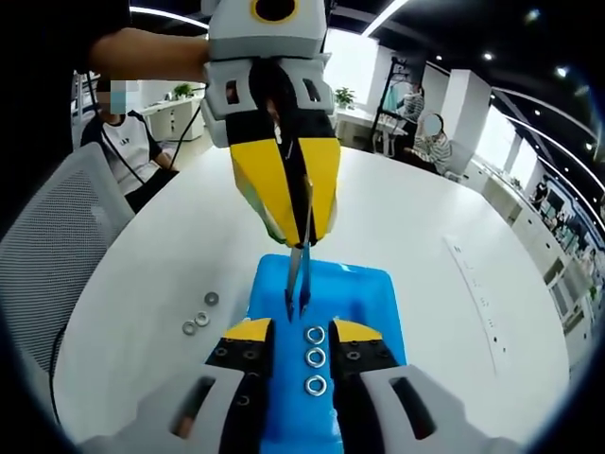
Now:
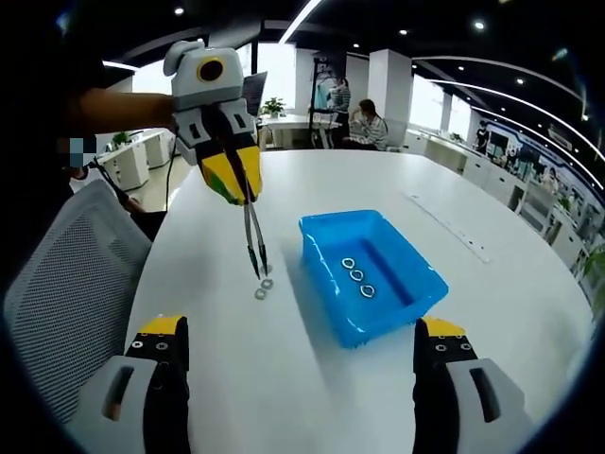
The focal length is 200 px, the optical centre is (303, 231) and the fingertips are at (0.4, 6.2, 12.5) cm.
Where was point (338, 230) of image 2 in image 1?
[334, 285]
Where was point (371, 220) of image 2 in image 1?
[375, 284]
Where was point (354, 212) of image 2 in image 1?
[363, 269]
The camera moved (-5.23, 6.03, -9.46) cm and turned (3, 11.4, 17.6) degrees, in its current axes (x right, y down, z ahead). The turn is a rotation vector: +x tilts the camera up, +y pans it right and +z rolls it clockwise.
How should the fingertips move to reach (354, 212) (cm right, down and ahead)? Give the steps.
In image 1: (363, 269)
Lens distortion: small
With the camera's turn undone = (363, 269) rotated by (-3, -11.4, -17.6) degrees = (332, 265)
Disparity in y = 265 - 212 = 53 px
Pixels from centre = 265 - 231 = 34 px
Depth = (focal length × move down - pixels from centre × move ahead) / disparity = (200 × 6.03 - 34 × (-9.46)) / 53 = (1206 - (-321.64)) / 53 = 1527.64 / 53 = 28.8 cm
Right of the camera ≈ 7.6 cm
Down from the camera ≈ -2.8 cm
Offset = (right, down, depth) - fingertips = (7.6, -2.8, 28.8) - (0.4, 6.2, 12.5) = (7.2, -9.0, 16.3) cm
Between the fingers? no
